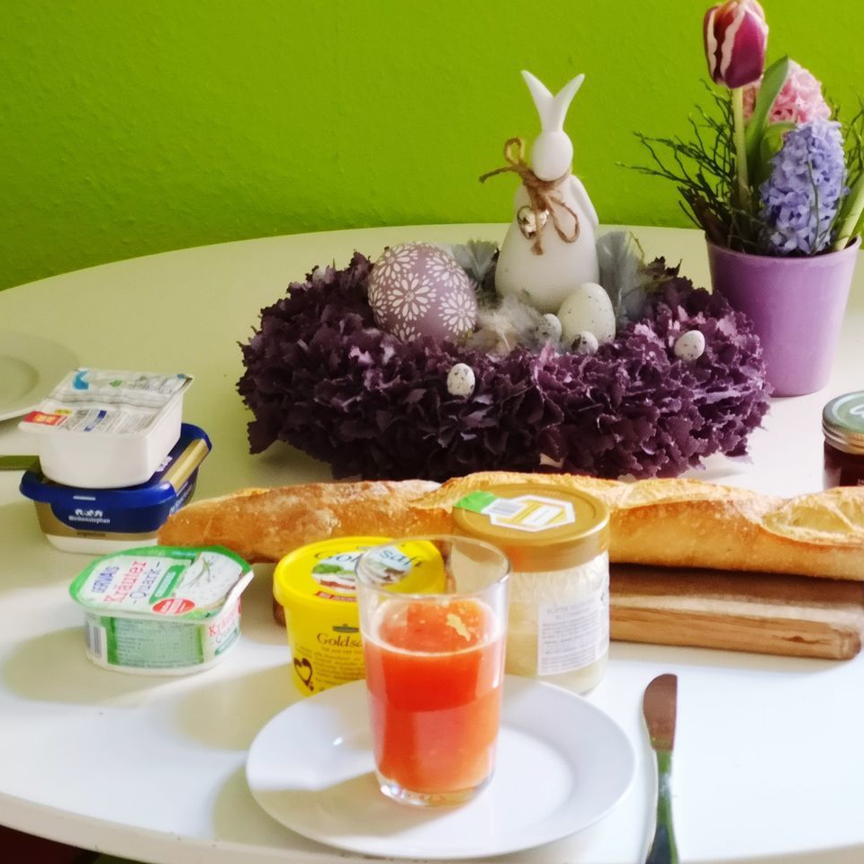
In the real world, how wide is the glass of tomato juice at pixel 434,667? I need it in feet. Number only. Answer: 0.2
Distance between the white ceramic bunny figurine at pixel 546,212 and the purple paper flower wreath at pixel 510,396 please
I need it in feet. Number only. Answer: 0.6
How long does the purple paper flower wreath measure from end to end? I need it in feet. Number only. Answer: 1.1
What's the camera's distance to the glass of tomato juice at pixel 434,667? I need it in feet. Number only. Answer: 3.5
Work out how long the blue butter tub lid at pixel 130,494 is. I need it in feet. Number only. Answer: 0.4
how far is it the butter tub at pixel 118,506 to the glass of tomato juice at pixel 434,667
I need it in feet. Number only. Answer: 1.0
